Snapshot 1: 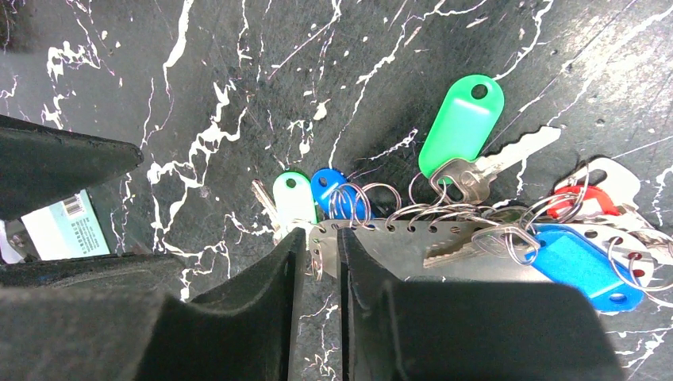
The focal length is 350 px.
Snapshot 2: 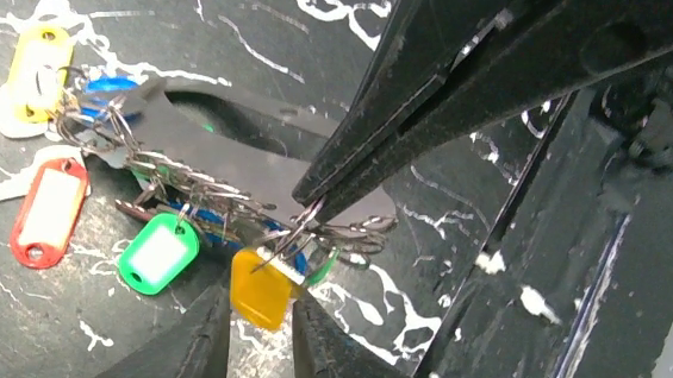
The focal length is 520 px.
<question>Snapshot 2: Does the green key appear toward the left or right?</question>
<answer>left</answer>
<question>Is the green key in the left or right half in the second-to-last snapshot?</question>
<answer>right</answer>
